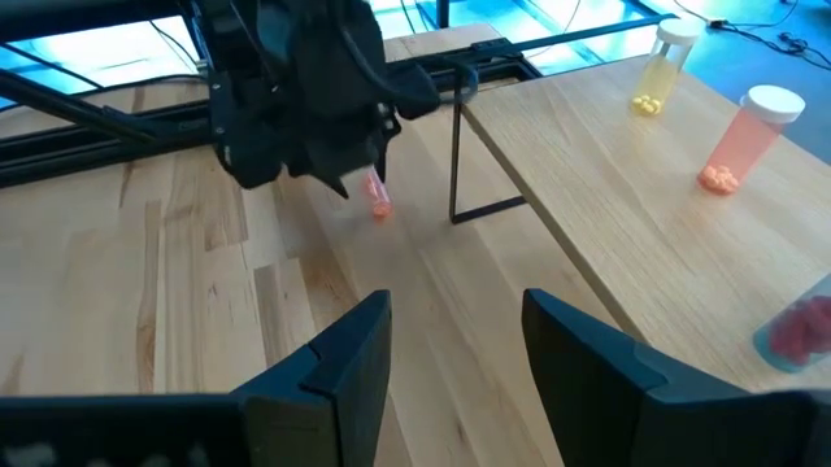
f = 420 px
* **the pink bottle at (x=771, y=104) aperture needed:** 2.6 cm
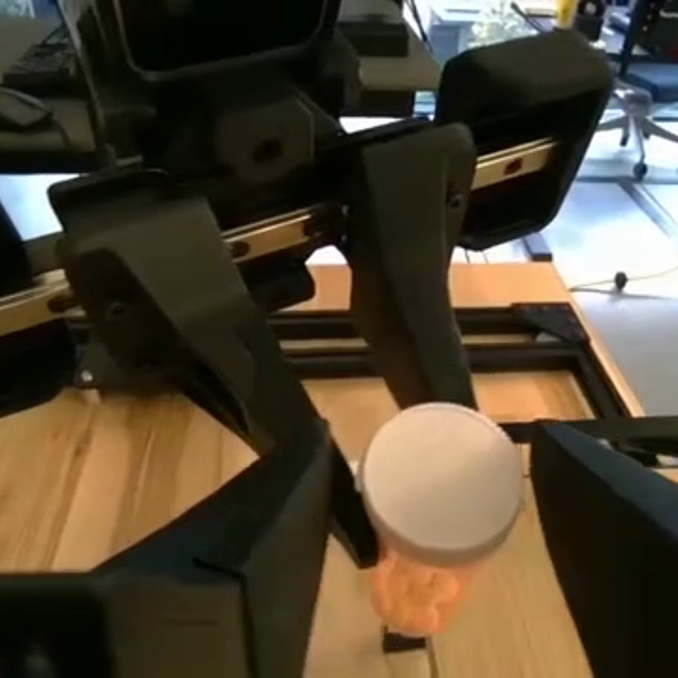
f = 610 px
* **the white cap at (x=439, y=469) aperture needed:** 2.6 cm
